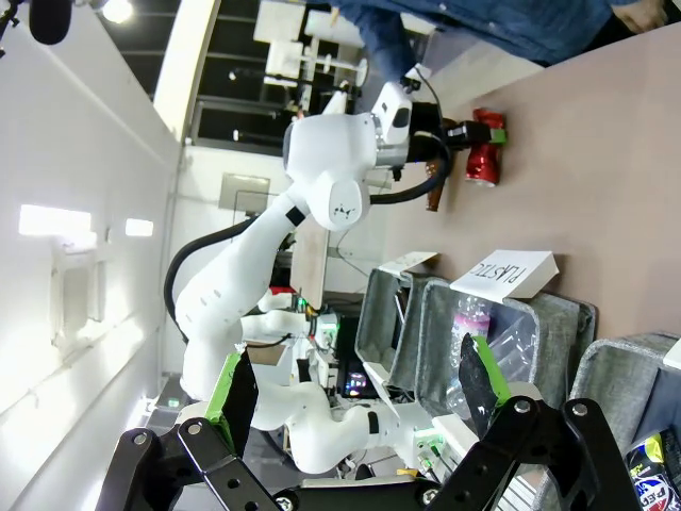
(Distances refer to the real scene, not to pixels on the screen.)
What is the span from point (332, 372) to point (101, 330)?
2.428m

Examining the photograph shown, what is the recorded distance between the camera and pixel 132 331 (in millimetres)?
3985

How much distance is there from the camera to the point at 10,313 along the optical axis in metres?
1.583

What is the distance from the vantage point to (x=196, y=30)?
199.19 inches

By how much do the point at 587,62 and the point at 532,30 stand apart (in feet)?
0.432

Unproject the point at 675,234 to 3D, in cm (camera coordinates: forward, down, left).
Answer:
(28.5, -2.8, -33.8)

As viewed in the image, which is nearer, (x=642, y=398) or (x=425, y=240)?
(x=642, y=398)

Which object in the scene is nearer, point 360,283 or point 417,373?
point 417,373

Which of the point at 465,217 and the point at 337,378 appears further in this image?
the point at 337,378

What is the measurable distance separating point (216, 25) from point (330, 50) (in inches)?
88.67

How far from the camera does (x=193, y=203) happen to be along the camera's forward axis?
18.475 ft

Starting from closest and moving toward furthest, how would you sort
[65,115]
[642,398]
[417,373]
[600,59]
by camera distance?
[642,398], [600,59], [417,373], [65,115]

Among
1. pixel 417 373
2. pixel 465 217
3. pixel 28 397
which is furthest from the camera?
pixel 28 397

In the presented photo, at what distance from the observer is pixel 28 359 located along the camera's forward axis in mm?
1764

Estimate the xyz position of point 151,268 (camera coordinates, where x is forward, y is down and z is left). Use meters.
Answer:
(4.766, 0.091, 2.532)

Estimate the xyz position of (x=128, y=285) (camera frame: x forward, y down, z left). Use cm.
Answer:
(383.4, 26.3, 234.8)

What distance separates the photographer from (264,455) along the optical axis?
416.3cm

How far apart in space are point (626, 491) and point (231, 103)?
641.1cm

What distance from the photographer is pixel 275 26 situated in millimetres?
4898

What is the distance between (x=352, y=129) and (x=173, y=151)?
18.074 feet

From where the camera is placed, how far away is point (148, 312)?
467.0cm

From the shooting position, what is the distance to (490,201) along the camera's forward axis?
2.079ft

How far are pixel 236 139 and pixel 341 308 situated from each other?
447.3cm
